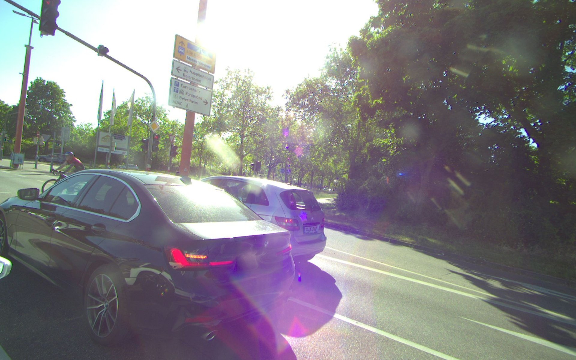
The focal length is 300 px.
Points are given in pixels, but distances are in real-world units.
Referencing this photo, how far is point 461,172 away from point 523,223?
5551 millimetres

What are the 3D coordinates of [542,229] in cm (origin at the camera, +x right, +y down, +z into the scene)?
(912, 142, 1067)

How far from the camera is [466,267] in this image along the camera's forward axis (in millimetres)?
8453

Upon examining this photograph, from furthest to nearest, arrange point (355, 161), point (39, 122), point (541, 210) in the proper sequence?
point (39, 122), point (355, 161), point (541, 210)

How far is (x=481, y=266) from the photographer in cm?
885

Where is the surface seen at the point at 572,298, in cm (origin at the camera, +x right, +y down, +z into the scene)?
(623, 233, 651)

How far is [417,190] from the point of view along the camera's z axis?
49.8 ft

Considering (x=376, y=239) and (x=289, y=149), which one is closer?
(x=376, y=239)

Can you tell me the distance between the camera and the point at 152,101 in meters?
40.1

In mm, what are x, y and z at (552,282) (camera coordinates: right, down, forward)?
(7038, 2427, 7915)

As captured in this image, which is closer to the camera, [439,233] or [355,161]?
[439,233]

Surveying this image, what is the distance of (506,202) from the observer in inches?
488

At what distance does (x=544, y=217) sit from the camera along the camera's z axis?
11.4m

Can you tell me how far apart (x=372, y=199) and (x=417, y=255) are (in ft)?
21.2

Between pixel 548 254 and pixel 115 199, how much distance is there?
12.9 meters

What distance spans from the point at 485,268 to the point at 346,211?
9.40 meters

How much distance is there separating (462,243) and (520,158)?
3.79 m

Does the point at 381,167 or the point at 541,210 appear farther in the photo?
the point at 381,167

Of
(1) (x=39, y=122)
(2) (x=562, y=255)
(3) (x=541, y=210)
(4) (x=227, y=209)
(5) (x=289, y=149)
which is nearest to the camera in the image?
(4) (x=227, y=209)

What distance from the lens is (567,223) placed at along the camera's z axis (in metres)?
10.6

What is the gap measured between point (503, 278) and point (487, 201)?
5.96 m

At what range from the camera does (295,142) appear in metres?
31.5

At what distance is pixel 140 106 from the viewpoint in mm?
39629
